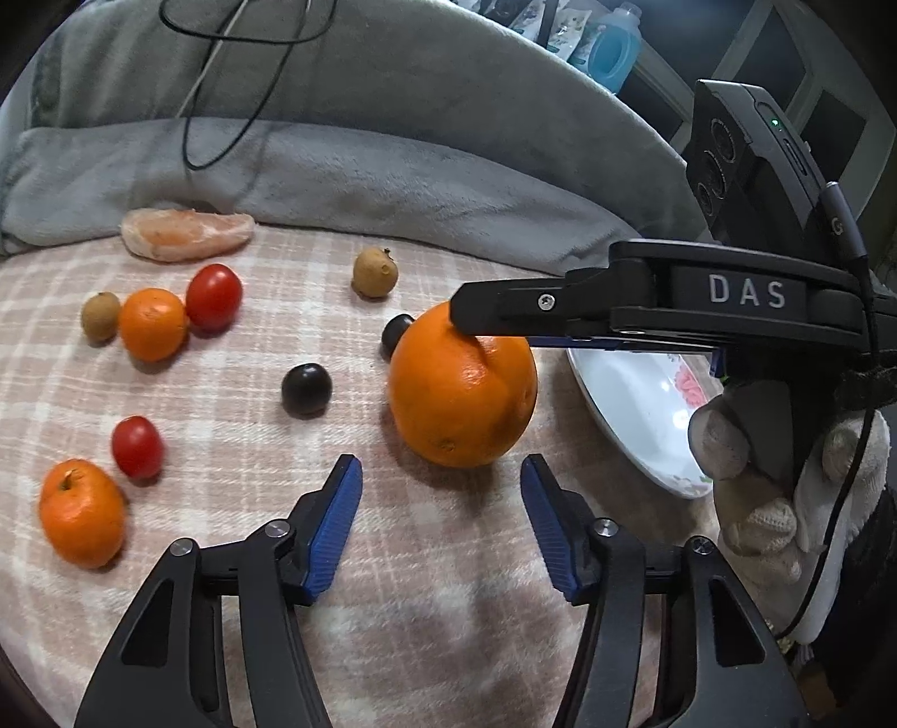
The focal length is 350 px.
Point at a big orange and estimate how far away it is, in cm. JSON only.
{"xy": [462, 395], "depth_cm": 11.6}
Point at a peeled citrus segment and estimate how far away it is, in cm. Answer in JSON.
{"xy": [166, 236], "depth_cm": 14.5}
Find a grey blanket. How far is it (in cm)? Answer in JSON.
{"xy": [421, 122], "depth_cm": 22.7}
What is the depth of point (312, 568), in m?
0.062
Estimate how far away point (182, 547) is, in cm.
5.6
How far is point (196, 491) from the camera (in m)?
0.104
